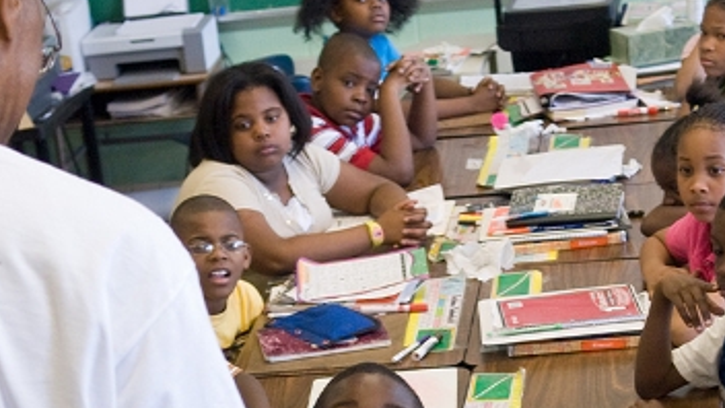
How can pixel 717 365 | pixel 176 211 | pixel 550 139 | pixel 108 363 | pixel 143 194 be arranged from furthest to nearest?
pixel 143 194 → pixel 550 139 → pixel 176 211 → pixel 717 365 → pixel 108 363

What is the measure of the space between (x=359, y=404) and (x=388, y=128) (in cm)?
213

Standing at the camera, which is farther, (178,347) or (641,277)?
(641,277)

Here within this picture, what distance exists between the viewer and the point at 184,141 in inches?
242

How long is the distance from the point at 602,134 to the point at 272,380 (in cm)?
176

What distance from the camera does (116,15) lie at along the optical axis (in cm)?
636

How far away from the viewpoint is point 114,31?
612 cm

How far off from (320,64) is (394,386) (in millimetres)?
2165

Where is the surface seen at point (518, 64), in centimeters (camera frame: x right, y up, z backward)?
(53, 47, -524)

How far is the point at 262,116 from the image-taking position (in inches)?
134

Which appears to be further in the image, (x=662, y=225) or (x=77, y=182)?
(x=662, y=225)

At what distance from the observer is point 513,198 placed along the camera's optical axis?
11.6 feet

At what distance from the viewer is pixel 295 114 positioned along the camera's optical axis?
3570mm

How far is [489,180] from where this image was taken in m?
3.86

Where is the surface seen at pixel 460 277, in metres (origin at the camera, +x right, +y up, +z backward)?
(0.20, -0.15, -3.12)

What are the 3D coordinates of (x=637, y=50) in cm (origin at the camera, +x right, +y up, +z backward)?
(87, 49, -488)

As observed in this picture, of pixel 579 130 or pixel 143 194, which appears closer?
pixel 579 130

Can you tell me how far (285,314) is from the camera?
3024 millimetres

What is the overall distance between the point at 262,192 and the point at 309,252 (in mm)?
194

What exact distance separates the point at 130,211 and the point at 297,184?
8.32 feet

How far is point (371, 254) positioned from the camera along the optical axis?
3476 mm

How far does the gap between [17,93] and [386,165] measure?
2774 mm

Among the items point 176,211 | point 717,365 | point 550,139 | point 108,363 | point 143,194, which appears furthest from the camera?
point 143,194
